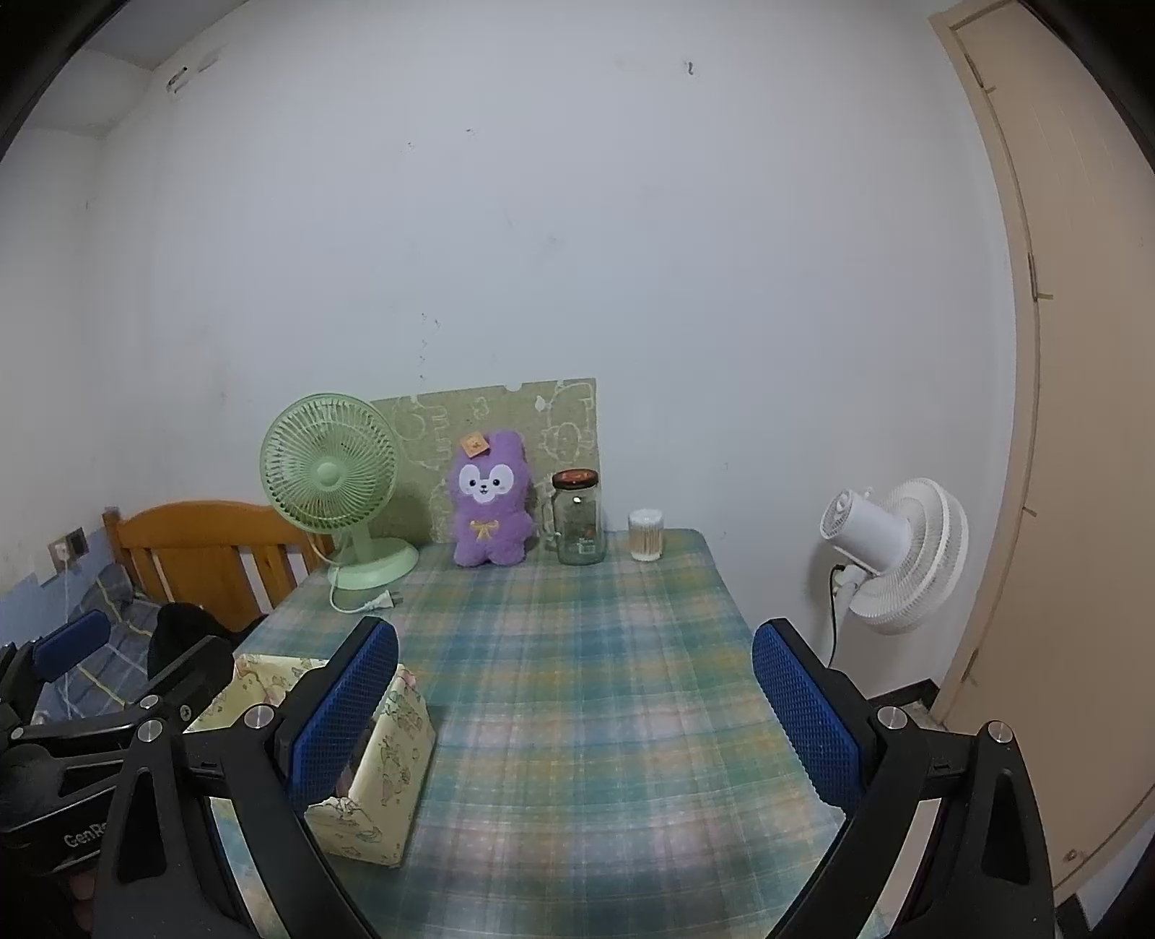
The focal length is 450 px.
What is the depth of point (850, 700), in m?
0.070
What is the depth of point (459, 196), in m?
0.621
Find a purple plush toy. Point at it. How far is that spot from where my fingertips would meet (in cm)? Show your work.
Where the fingertips would meet: pixel (577, 619), depth ≈ 12.9 cm
Purple plush toy: pixel (491, 484), depth ≈ 70.7 cm
Forward = object depth − fingertip depth = 70.7 − 12.9 = 57.8 cm
Right of the fingertips ≈ -13.4 cm
Down from the fingertips ≈ -5.7 cm
Distance = √(forward² + right² + down²) = √(57.8² + (-13.4)² + (-5.7)²) = 59.6 cm
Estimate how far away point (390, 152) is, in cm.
58.1
